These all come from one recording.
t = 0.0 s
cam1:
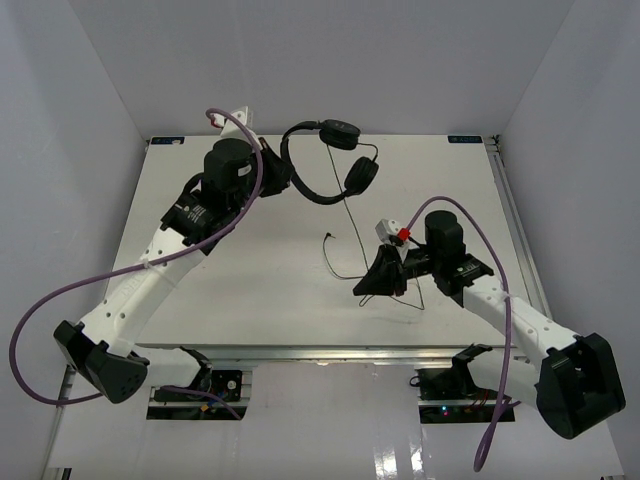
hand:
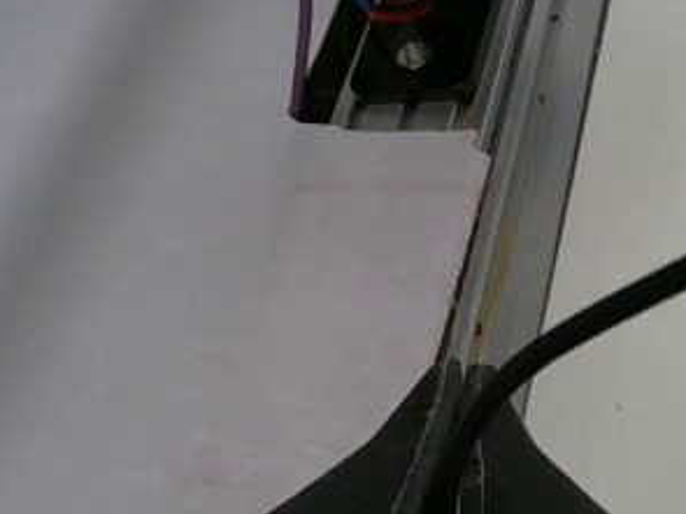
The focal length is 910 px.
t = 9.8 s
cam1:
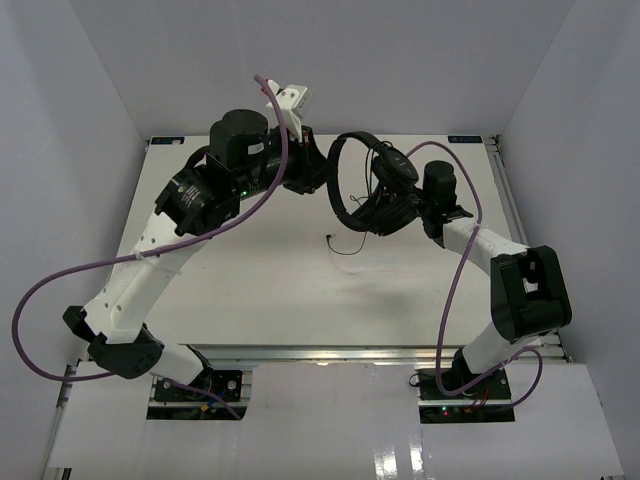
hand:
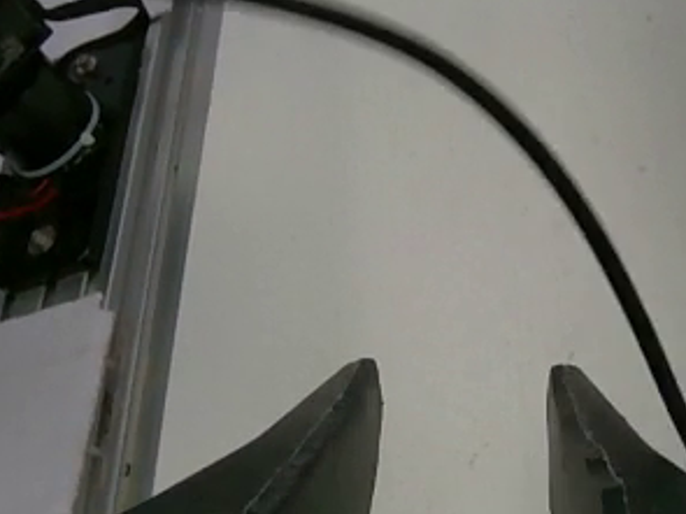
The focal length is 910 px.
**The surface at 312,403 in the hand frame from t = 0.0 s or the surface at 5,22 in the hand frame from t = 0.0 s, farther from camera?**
I think the surface at 5,22 in the hand frame from t = 0.0 s.

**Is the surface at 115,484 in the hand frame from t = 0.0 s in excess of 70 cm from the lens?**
no

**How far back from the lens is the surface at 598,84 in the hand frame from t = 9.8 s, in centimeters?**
Approximately 43.1 cm.

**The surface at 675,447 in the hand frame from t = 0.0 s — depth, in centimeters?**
I'd say 32.0 cm.

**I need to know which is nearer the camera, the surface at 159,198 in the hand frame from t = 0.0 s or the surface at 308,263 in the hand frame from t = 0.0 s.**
Going with the surface at 308,263 in the hand frame from t = 0.0 s.

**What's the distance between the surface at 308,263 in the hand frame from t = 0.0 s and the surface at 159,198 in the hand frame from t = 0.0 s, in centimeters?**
Just about 11.2 cm.

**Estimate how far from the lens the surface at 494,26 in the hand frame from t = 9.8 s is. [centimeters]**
Roughly 49.2 cm.

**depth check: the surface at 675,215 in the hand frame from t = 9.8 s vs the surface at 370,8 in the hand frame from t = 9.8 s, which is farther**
I'd go with the surface at 370,8 in the hand frame from t = 9.8 s.

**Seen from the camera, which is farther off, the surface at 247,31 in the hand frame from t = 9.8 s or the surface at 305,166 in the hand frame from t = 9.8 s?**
Looks like the surface at 247,31 in the hand frame from t = 9.8 s.

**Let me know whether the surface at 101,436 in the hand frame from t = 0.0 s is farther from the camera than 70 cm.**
no

